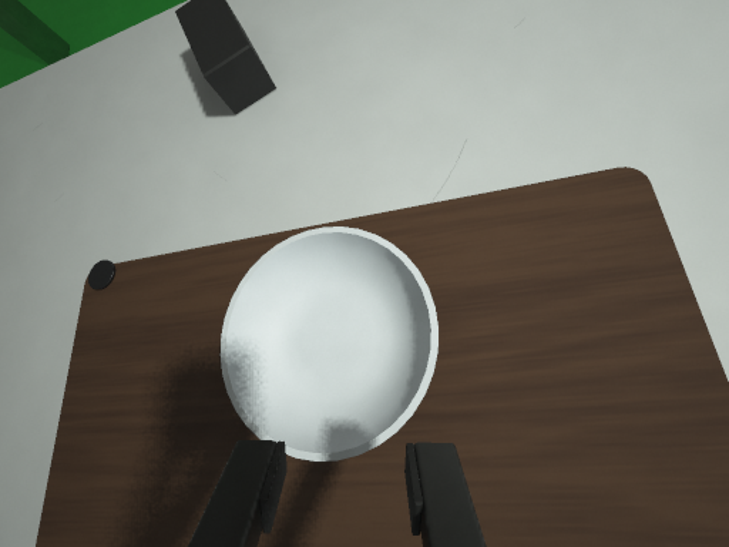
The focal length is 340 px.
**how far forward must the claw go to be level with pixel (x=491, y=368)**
approximately 6.7 cm

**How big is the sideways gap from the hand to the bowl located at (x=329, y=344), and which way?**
left 1.4 cm

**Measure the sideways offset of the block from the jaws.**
left 8.4 cm

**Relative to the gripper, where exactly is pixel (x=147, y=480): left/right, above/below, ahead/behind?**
left 11.1 cm, then down 9.1 cm, then forward 6.9 cm

